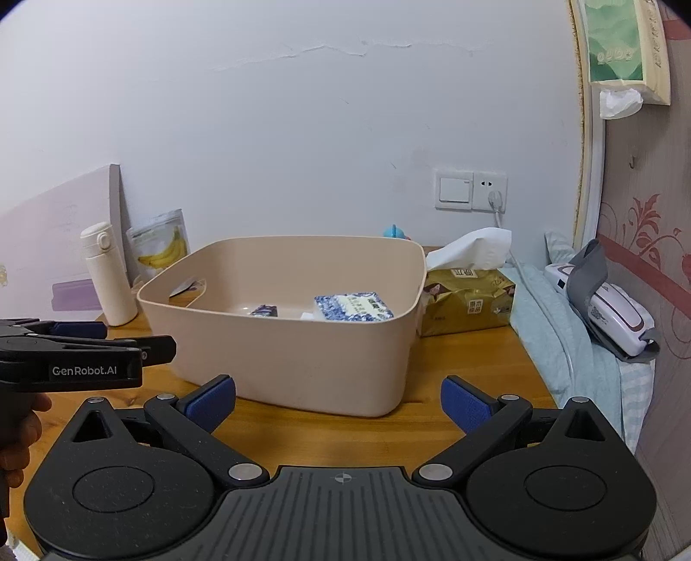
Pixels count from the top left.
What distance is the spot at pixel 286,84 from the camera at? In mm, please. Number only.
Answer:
563
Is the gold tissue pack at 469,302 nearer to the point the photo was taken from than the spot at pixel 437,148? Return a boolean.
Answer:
True
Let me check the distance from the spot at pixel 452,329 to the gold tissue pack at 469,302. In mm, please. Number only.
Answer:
44
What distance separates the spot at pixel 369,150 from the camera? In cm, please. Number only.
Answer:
63.0
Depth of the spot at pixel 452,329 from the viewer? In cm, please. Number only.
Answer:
40.4
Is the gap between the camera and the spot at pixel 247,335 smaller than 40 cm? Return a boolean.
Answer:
True
